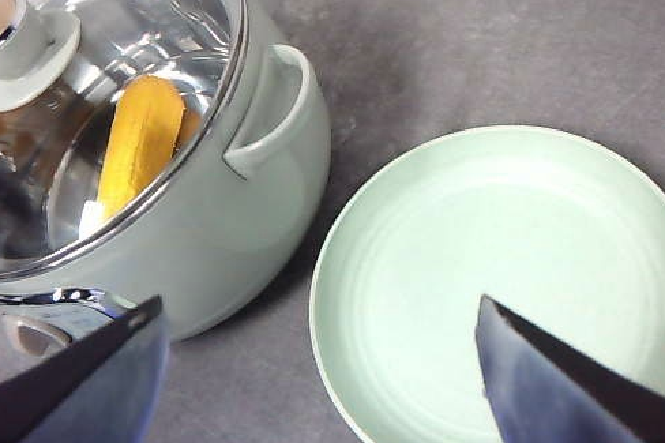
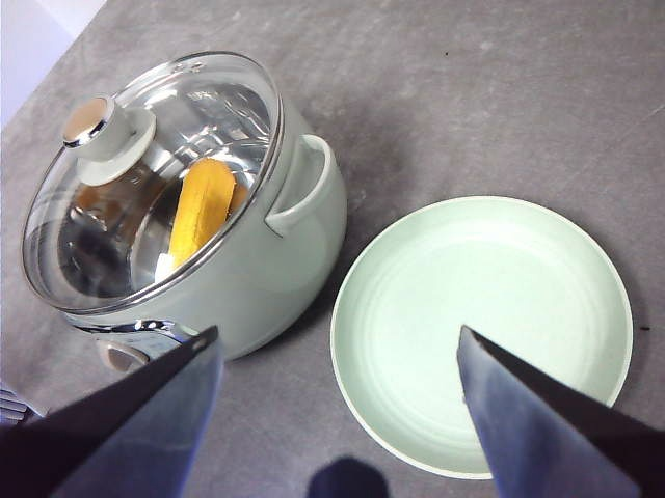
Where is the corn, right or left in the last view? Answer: left
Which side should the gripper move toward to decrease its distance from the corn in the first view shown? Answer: left
